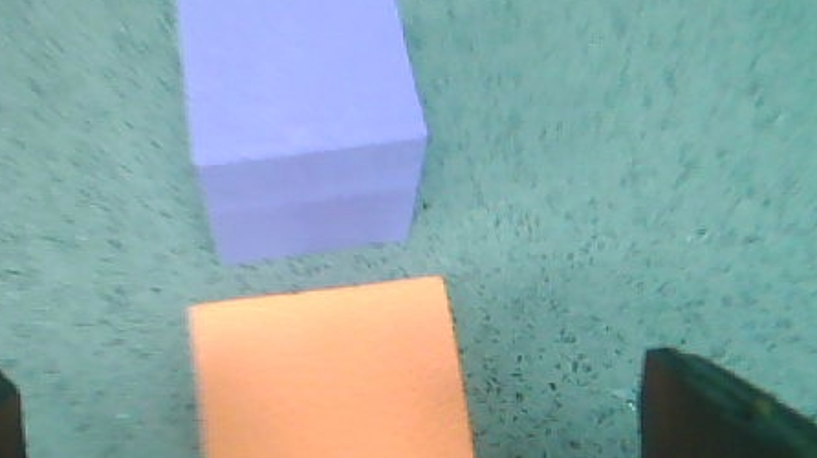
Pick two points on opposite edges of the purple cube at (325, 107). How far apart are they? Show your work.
Actual size ≈ 6.0 cm
Endpoints: (189, 124), (417, 97)
Size in the image = √((417 − 189)² + (124 − 97)²) = 230 px
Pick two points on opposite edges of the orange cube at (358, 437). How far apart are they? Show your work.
Actual size ≈ 5.7 cm
Endpoints: (205, 457), (470, 424)
Size in the image = √((470 − 205)² + (457 − 424)²) = 267 px
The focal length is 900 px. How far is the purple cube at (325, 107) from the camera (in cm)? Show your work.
Distance from the camera = focal length × actual size / size in the image = 900 × 6.0 / 230 = 23.5 cm
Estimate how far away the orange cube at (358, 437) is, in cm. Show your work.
Distance from the camera = focal length × actual size / size in the image = 900 × 5.7 / 267 = 19.2 cm
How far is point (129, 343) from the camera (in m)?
0.267
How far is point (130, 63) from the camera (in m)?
0.316
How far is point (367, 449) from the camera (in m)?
0.190
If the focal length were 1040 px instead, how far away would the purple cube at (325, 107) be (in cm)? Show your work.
Distance from the camera = focal length × actual size / size in the image = 1040 × 6.0 / 230 = 27.1 cm
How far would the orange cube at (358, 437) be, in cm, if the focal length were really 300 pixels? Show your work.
Distance from the camera = focal length × actual size / size in the image = 300 × 5.7 / 267 = 6.4 cm
